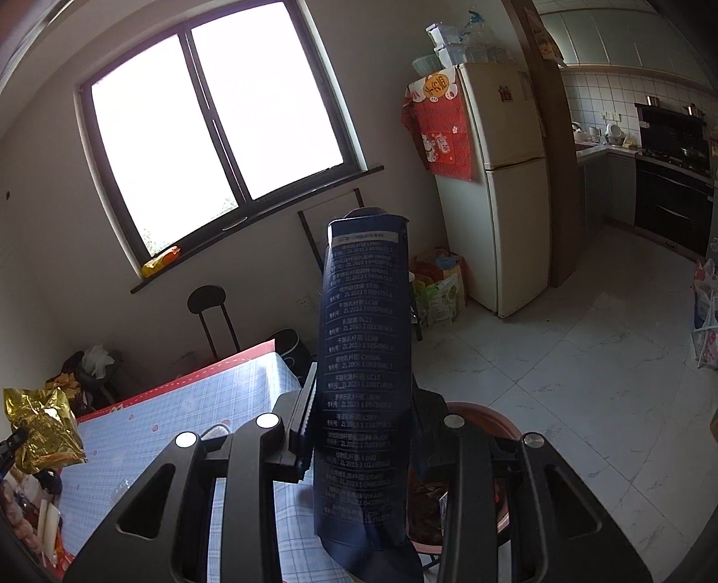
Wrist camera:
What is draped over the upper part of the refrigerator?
A red cloth with decorations is draped over the refrigerator.
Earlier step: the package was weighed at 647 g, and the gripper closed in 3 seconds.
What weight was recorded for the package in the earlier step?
The package was recorded at 647 g.
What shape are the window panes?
Rectangular
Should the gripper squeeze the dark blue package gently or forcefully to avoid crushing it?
Gently
How far is the blue carton located at (365, 358) away from the spot at pixel (220, 356)?
65.8 inches
